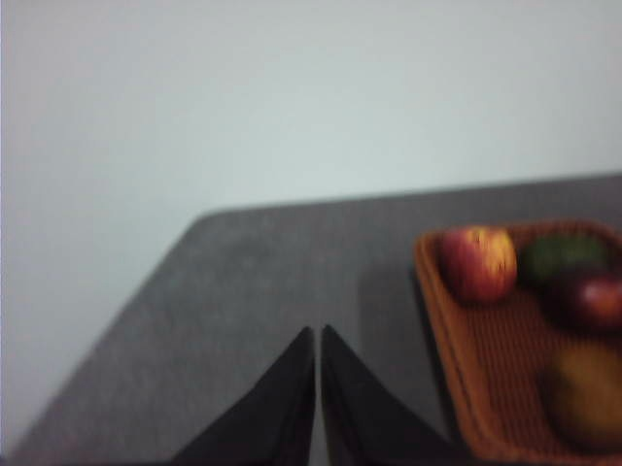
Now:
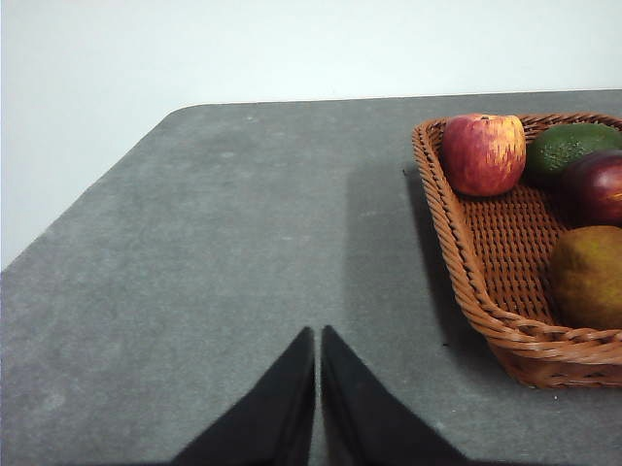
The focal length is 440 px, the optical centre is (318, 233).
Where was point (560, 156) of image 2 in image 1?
[548, 264]
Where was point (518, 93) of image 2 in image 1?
[511, 185]
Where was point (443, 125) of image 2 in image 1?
[440, 241]
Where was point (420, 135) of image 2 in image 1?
[420, 249]
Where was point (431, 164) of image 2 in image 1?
[431, 280]
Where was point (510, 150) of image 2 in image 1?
[501, 266]
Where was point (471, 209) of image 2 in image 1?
[471, 317]
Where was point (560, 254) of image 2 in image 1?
[550, 373]
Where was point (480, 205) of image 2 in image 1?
[479, 313]
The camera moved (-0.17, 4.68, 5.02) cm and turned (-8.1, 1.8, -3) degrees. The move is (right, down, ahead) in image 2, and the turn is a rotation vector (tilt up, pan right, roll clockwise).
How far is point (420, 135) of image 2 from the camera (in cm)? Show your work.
Match in image 1: (420, 249)
Lens distortion: small
With the camera's turn undone = (420, 249) rotated by (8.1, -1.8, 3) degrees = (407, 192)
Parallax in y = 192 - 135 = 57 px
Pixels from centre = 192 - 233 = -41 px
Depth = (focal length * move down - pixels from centre * move ahead) / parallax = (440 * 4.68 - (-41) * 5.02) / 57 = (2059.2 - (-205.82)) / 57 = 2265.02 / 57 = 39.7 cm
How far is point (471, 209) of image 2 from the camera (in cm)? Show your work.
Match in image 1: (471, 317)
Lens distortion: small
With the camera's turn undone = (471, 317) rotated by (8.1, -1.8, 3) degrees = (450, 261)
Parallax in y = 261 - 209 = 52 px
Pixels from centre = 261 - 233 = 28 px
Depth = (focal length * move down - pixels from centre * move ahead) / parallax = (440 * 4.68 - 28 * 5.02) / 52 = (2059.2 - 140.56) / 52 = 1918.64 / 52 = 36.9 cm
